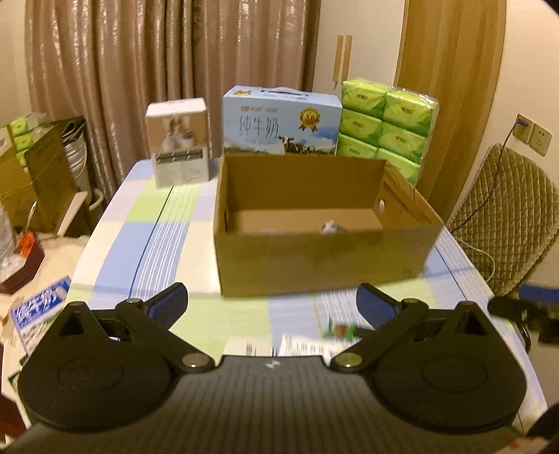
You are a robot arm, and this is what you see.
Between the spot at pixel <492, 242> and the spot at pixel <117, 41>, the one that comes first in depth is the spot at pixel <492, 242>.
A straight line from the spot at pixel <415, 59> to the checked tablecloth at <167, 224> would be 788 mm long.
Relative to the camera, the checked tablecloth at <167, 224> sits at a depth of 487 mm.
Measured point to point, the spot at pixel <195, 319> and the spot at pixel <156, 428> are 330 mm apart.
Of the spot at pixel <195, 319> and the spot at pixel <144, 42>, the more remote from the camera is the spot at pixel <144, 42>.
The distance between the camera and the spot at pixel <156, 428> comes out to 35 mm.
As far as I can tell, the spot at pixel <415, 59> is 564 mm from the camera.
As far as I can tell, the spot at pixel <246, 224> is 500 mm from the camera.
